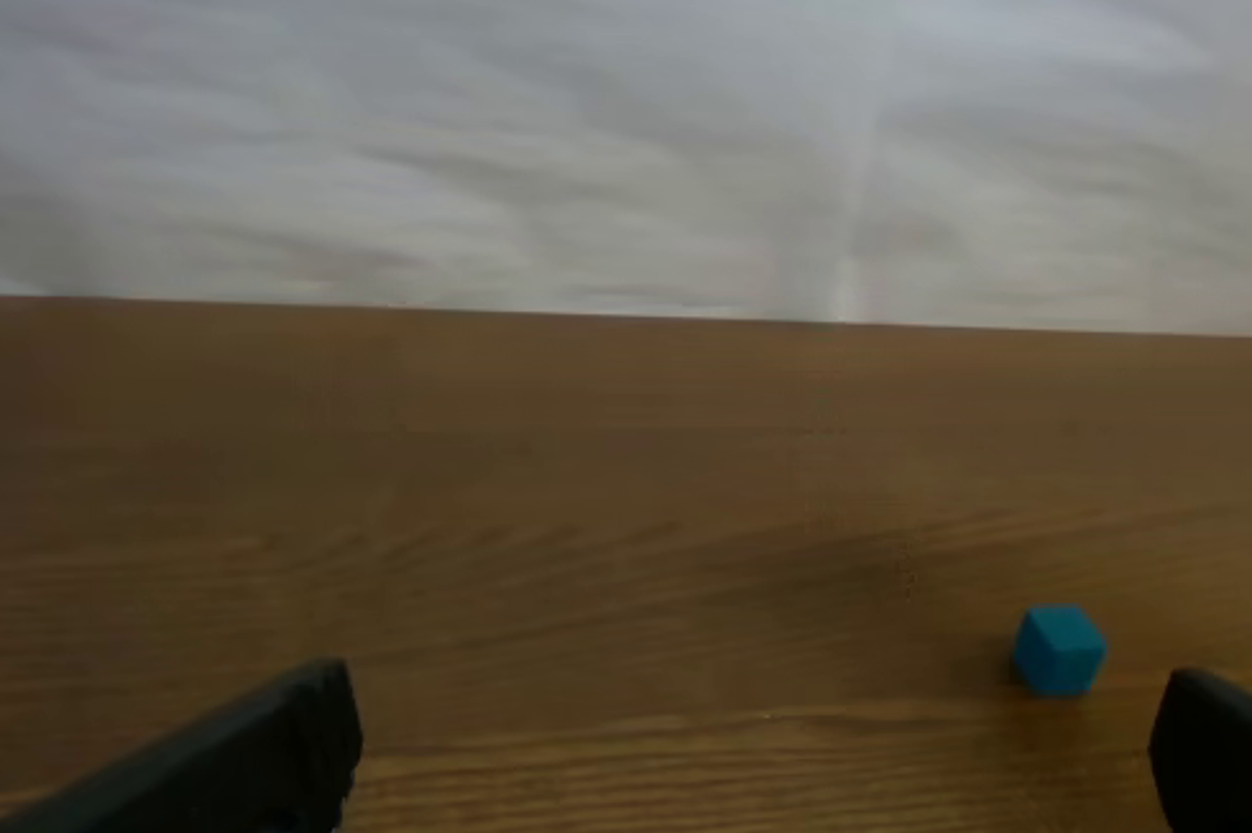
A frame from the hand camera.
[request] In the real world, how wide is the blue cube? Roughly is fine.
[reply] approx. 4 centimetres
